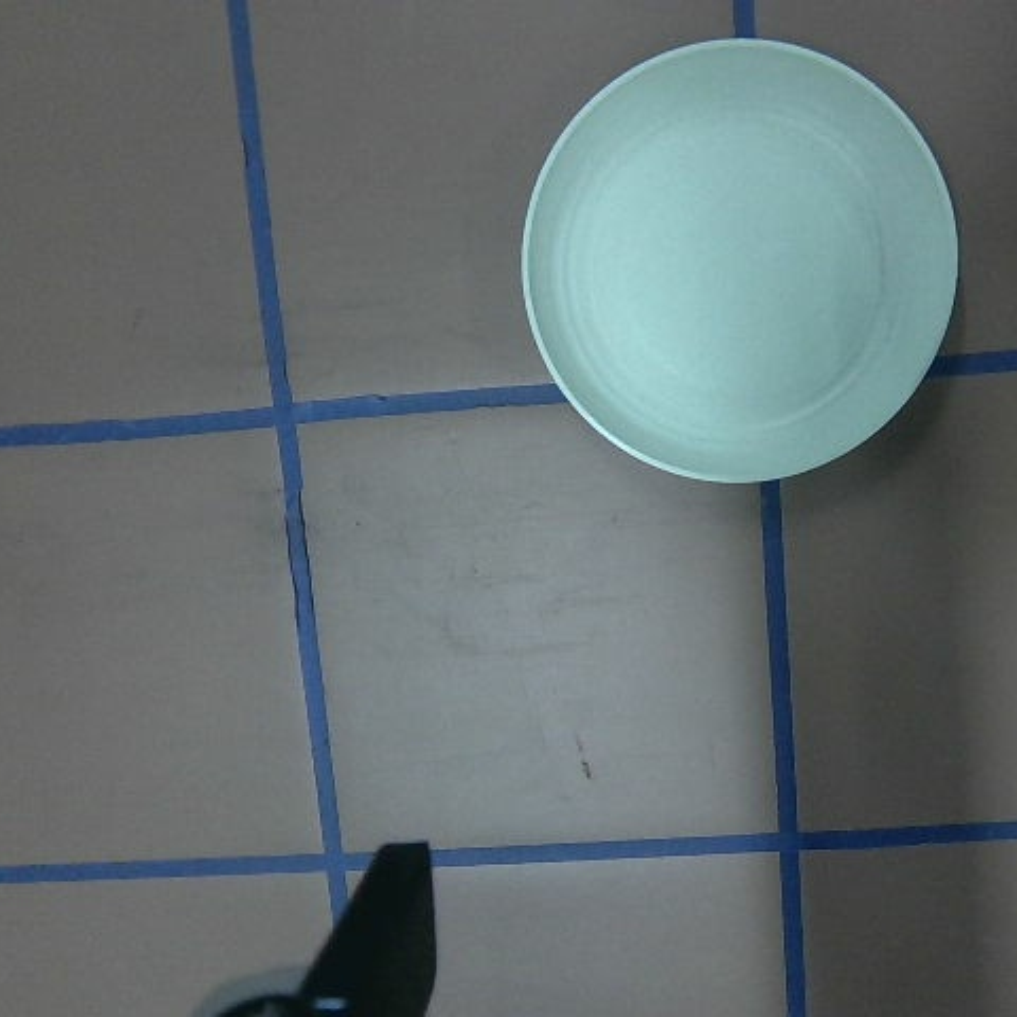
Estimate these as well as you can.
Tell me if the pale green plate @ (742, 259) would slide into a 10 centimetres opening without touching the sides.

No.

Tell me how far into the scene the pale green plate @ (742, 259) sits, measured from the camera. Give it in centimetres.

Roughly 47.1 centimetres.

